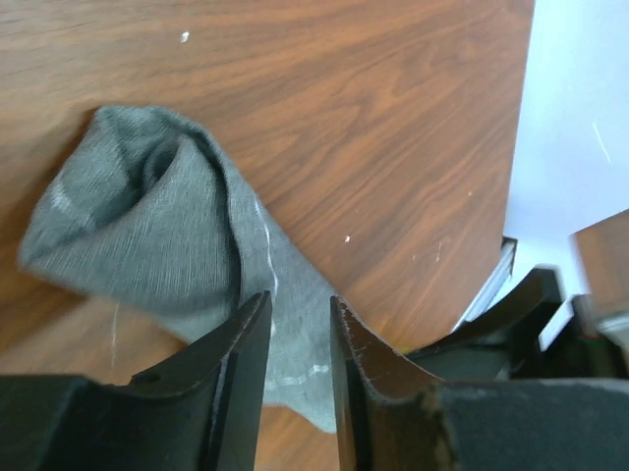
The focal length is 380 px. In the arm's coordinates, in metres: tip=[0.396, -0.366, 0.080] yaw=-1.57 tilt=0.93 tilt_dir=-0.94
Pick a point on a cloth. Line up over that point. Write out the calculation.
Cloth: at (149, 221)
Going straight down, the gripper lands at: (263, 284)
Error right in the image ≈ -0.042 m
Error up in the image ≈ 0.036 m
Image right, in the arm's axes = (cos(yaw), sin(yaw)) = (cos(-1.57), sin(-1.57)) = (0.001, -1.000)
Image up, in the arm's axes = (-sin(yaw), cos(yaw)) = (1.000, 0.001)
Move = error right * image right + error up * image up = -0.042 * (0.001, -1.000) + 0.036 * (1.000, 0.001) = (0.036, 0.042) m
New position = tip + move = (0.396, -0.366) + (0.036, 0.042) = (0.432, -0.324) m
Distance to move = sqrt(0.036^2 + 0.042^2) = 0.055 m
Lined up to begin with (within 0.02 m)? 0.055 >= 0.02, so no
